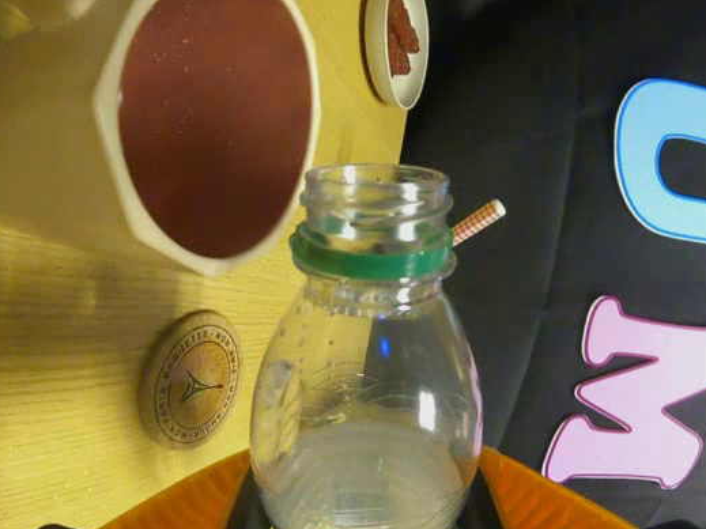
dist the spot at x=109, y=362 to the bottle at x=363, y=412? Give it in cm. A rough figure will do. My estimate is 15 cm.
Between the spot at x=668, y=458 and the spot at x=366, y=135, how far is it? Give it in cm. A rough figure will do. That's roughly 72 cm.
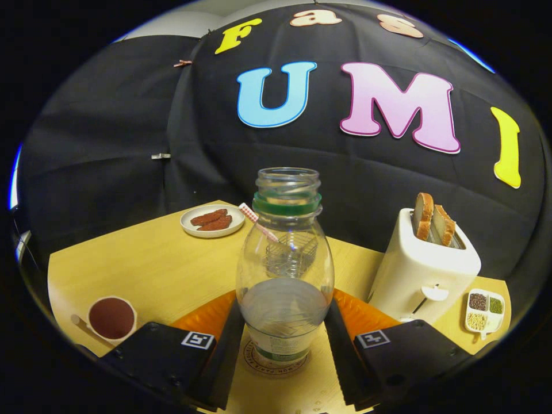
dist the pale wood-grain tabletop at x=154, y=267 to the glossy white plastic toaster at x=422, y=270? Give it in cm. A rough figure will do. My estimate is 47 cm.
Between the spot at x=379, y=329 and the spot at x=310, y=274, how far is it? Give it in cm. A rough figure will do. That's roughly 6 cm.
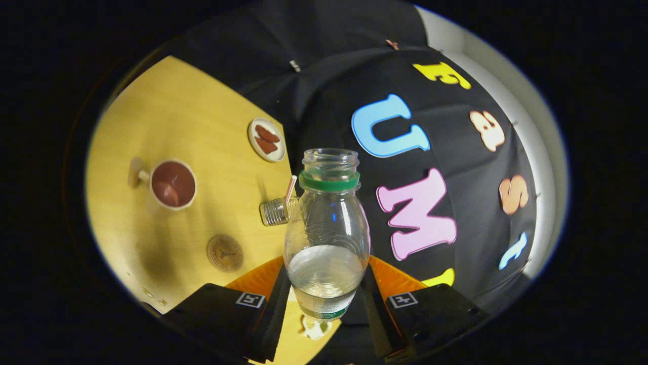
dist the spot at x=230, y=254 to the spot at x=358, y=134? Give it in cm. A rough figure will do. My estimate is 66 cm.
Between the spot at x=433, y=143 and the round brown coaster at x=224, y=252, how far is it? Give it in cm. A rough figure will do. That's roughly 80 cm.
